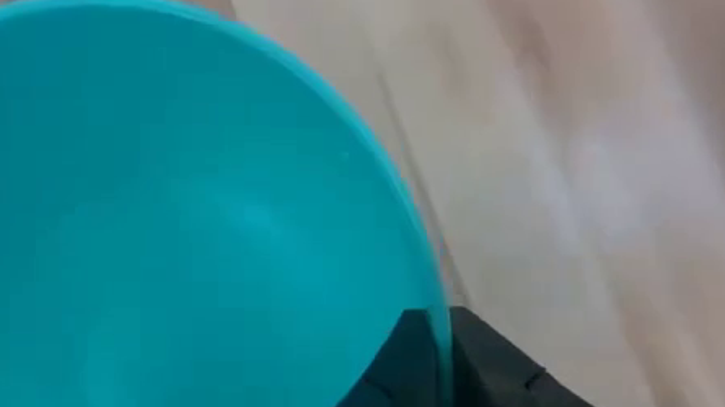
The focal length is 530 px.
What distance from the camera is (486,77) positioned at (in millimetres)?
188

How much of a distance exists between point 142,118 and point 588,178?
0.137 m

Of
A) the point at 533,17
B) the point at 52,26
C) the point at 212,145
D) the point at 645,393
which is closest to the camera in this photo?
the point at 52,26

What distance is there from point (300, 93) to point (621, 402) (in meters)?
0.137

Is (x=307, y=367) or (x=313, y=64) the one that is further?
(x=313, y=64)

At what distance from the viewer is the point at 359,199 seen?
127 mm

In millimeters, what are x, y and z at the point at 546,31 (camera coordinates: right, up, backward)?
(64, 59, -185)

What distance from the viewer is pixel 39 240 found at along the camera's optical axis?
0.146 meters

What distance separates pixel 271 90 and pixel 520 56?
0.331 feet

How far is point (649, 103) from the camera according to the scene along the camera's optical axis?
17.4 cm

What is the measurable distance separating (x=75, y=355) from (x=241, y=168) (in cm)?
7.3

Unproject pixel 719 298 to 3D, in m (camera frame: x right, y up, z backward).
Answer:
(0.112, -0.030, -0.160)

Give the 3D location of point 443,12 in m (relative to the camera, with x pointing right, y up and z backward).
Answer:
(0.029, 0.069, -0.195)

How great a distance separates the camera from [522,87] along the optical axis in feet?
0.604

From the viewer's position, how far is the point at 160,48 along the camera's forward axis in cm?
12.3

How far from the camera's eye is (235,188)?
14.3 centimetres

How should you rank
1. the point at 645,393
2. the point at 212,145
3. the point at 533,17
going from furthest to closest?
the point at 533,17
the point at 645,393
the point at 212,145

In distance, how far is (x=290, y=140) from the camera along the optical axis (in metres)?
0.130

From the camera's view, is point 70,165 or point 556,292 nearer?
point 70,165

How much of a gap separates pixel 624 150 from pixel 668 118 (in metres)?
0.017

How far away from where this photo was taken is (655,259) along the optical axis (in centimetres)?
16.6

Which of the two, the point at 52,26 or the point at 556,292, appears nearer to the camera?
the point at 52,26

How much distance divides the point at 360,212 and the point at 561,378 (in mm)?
94
